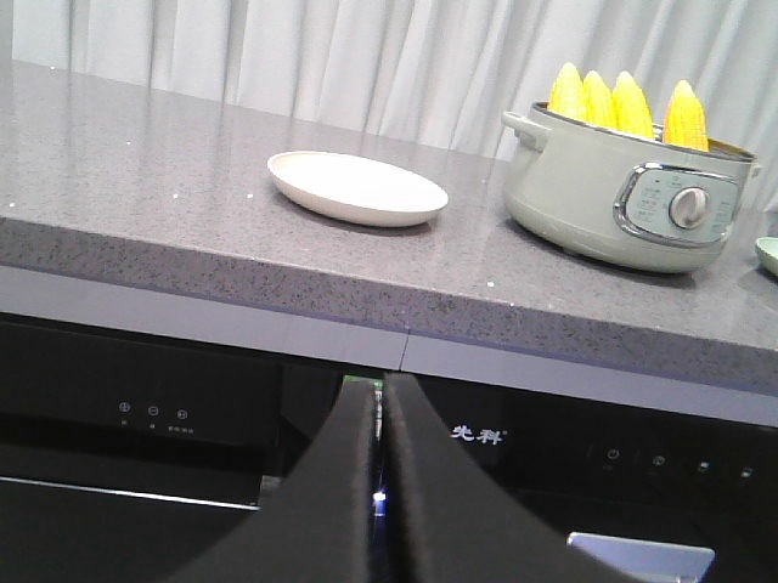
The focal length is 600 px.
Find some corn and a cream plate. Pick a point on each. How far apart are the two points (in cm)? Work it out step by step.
Corn: at (626, 105), depth ~ 73.2 cm
Cream plate: at (358, 187), depth ~ 69.5 cm
Gap across the image ~ 34.1 cm
Depth gap = 73.2 - 69.5 = 3.7 cm
Distance = sqrt(gap across the image**2 + depth gap**2) = sqrt(34.1**2 + 3.7**2) = 34.3 cm
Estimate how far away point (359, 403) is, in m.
0.102
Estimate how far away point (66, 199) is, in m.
0.513
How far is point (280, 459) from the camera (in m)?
0.564
